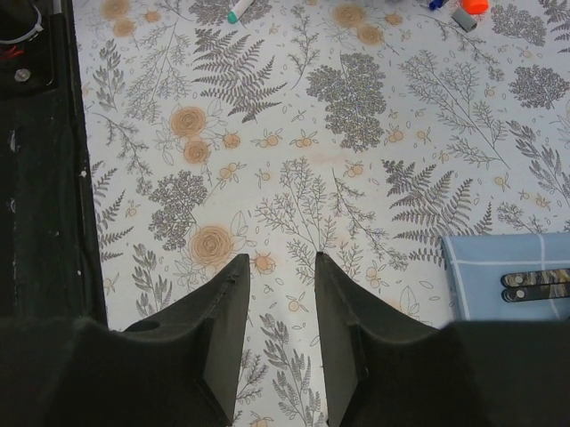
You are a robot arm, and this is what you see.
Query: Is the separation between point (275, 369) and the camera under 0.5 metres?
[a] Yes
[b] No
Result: a
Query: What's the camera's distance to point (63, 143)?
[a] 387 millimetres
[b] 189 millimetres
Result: a
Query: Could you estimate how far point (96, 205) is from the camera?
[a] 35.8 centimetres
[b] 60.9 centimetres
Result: a
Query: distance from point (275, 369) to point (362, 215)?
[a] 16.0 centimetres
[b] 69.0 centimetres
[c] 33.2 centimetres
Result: a
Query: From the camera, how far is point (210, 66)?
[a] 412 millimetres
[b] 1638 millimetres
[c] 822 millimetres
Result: a
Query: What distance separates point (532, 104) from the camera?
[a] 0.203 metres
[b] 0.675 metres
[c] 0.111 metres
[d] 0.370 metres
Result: d
